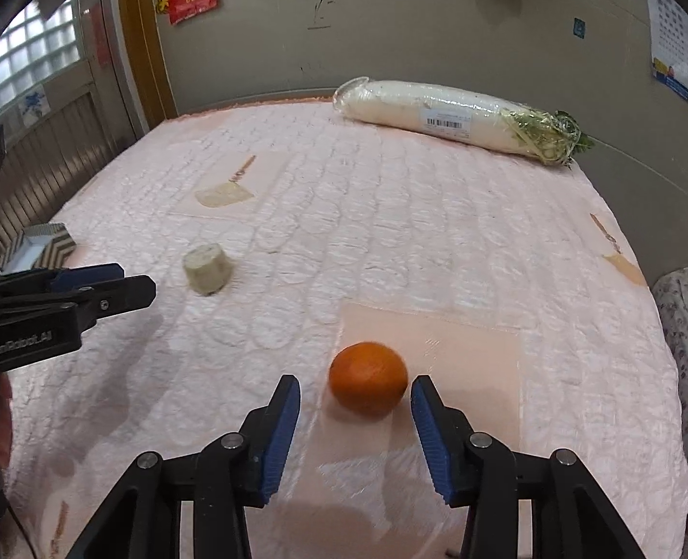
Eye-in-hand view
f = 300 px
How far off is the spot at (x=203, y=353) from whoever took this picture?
~6.1 inches
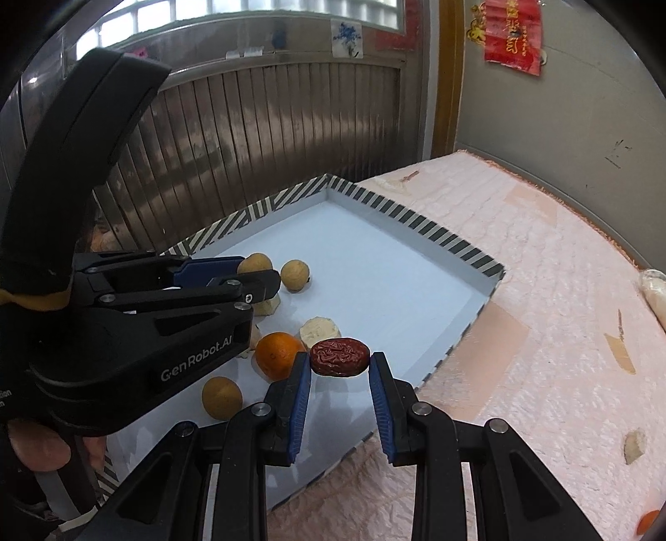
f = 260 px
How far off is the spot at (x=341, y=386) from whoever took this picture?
~6.2 inches
